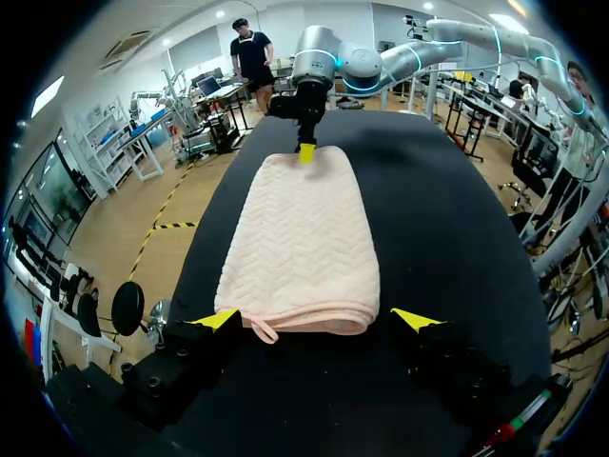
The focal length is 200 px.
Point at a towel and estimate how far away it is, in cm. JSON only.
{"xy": [304, 239], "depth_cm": 28.3}
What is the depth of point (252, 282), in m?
0.25
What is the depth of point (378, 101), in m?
2.75
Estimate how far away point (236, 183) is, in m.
0.42
